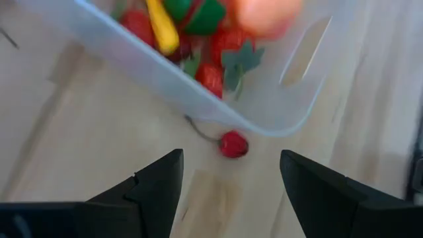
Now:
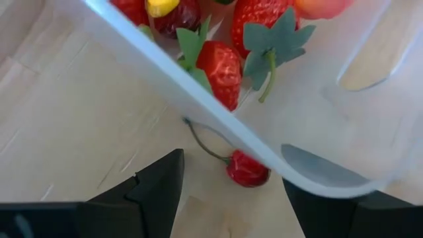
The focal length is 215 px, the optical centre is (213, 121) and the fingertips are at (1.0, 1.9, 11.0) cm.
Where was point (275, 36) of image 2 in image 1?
[240, 56]
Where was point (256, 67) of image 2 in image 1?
[231, 75]
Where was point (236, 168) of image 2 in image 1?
[225, 147]
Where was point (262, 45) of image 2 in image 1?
[233, 63]
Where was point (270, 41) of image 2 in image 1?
[238, 60]
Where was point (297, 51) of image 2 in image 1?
[255, 64]
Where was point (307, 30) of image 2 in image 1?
[260, 51]
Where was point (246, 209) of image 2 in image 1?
[236, 176]
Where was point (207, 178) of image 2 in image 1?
[206, 157]
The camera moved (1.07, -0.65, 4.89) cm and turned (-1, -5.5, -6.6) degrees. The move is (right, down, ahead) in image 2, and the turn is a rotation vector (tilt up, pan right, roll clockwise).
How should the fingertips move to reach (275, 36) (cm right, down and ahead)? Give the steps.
In image 1: (240, 56)
Lens distortion: small
Corrected for the turn = (240, 56) rotated by (1, 5.5, 6.6) degrees = (269, 55)
Disparity in y = 55 - 36 = 19 px
Pixels from centre = 55 - 121 = -66 px
Depth = (focal length * move down - pixels from centre * move ahead) / disparity = (215 * (-0.65) - (-66) * 4.89) / 19 = (-139.75 - (-322.74)) / 19 = 182.99 / 19 = 9.6 cm
Right of the camera = (x - centre x) * depth / focal length = (275 - 213) * 9.6 / 215 = 2.8 cm
Down from the camera = (y - centre y) * depth / focal length = (36 - 121) * 9.6 / 215 = -3.8 cm
Offset = (right, down, depth) - fingertips = (2.8, -3.8, 9.6) - (1.0, 1.9, 11.0) = (1.8, -5.7, -1.4) cm
Would closing now pinch that exact spot? no
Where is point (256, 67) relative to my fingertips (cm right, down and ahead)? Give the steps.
In image 1: (231, 75)
Lens distortion: small
Corrected for the turn = (231, 75) rotated by (1, 5.5, 6.6) degrees = (258, 74)
Disparity in y = 74 - 67 = 7 px, too small to triangulate
Depth by eye: about 10.1 cm
Right of the camera = (x - centre x) * depth / focal length = (256 - 213) * 10.1 / 215 = 2.0 cm
Down from the camera = (y - centre y) * depth / focal length = (67 - 121) * 10.1 / 215 = -2.5 cm
Offset = (right, down, depth) - fingertips = (2.0, -2.5, 10.1) - (1.0, 1.9, 11.0) = (1.0, -4.4, -0.9) cm
Would closing now pinch that exact spot? no
